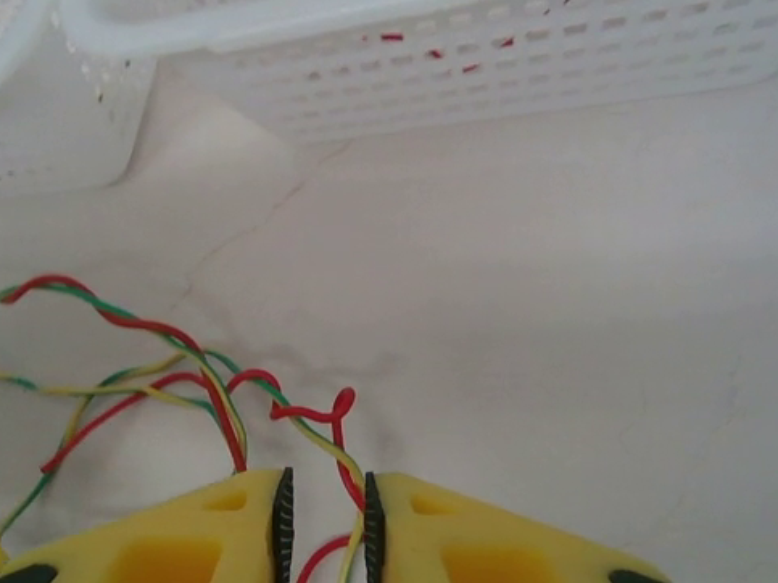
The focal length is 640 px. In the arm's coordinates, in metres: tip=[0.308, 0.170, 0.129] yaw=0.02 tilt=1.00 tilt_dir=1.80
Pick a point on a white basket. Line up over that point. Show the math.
White basket: at (472, 4)
Where the gripper would land: (449, 563)
Gap right in the image ≈ 0.032 m
Gap up in the image ≈ 0.118 m
Image right, in the arm's axes = (cos(yaw), sin(yaw)) = (cos(0.02), sin(0.02)) = (1.000, 0.020)
Image up, in the arm's axes = (-sin(yaw), cos(yaw)) = (-0.020, 1.000)
Move = gap right × image right + gap up × image up = 0.032 × (1.000, 0.020) + 0.118 × (-0.020, 1.000) = (0.030, 0.119) m
Goal = tip + move = (0.308, 0.170) + (0.030, 0.119) = (0.338, 0.289) m
Distance to move = √(0.030² + 0.119²) = 0.123 m
Already lined up (within 0.02 m)? 0.123 ≥ 0.02, so no
